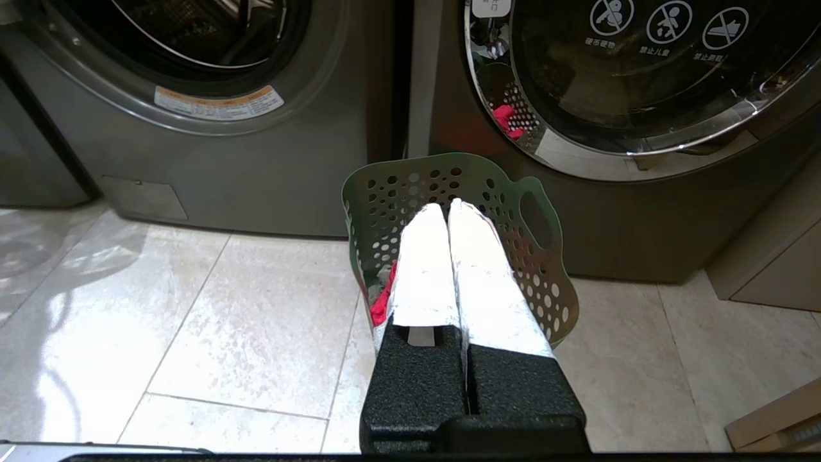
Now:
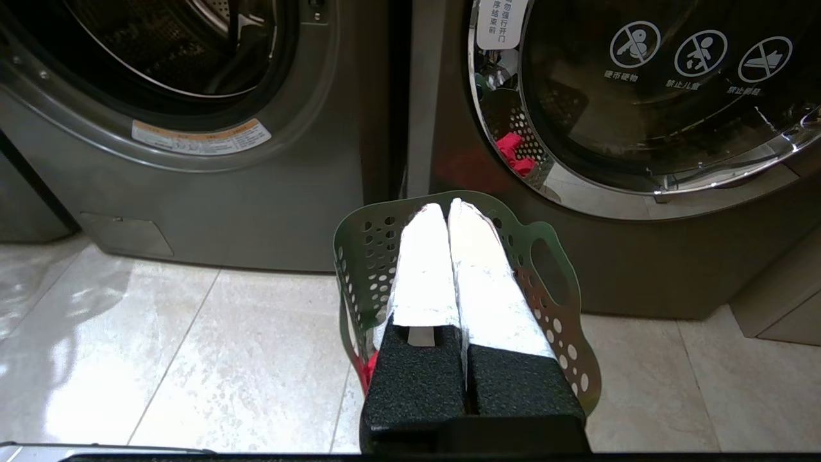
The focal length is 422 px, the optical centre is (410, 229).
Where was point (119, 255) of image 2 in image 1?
[135, 220]
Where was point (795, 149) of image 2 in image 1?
[754, 113]
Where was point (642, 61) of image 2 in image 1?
[618, 29]
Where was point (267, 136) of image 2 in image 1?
[280, 102]
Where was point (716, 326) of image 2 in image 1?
[693, 290]
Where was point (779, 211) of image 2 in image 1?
[745, 174]
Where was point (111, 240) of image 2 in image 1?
[129, 205]
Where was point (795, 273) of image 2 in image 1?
[762, 237]
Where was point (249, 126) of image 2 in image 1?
[264, 92]
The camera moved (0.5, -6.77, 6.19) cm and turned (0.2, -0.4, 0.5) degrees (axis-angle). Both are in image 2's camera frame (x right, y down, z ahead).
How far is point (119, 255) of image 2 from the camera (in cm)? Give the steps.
In image 1: (135, 220)
Lens distortion: small
Without the rotation = (135, 220) rotated by (-0.2, 0.4, -0.5) degrees = (139, 224)
Disparity in y = 224 - 255 = -31 px
Pixels from centre = 224 - 229 = -5 px
Depth = (focal length × move down - pixels from centre × move ahead) / disparity = (422 × (-6.77) - (-5) × 6.19) / (-31) = (-2856.94 - (-30.95)) / (-31) = -2825.99 / (-31) = 91.2 cm
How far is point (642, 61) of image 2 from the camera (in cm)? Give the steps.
In image 1: (618, 29)
Lens distortion: small
Without the rotation = (618, 29) rotated by (-0.2, 0.4, -0.5) degrees = (620, 28)
Disparity in y = 28 - 61 = -33 px
Pixels from centre = 28 - 229 = -201 px
Depth = (focal length × move down - pixels from centre × move ahead) / disparity = (422 × (-6.77) - (-201) × 6.19) / (-33) = (-2856.94 - (-1244.19)) / (-33) = -1612.75 / (-33) = 48.9 cm
